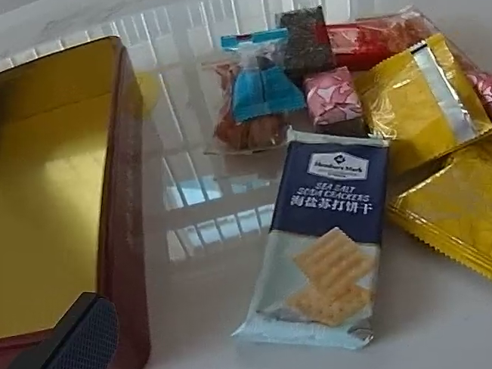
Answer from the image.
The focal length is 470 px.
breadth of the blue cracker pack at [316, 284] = 2.0 inches
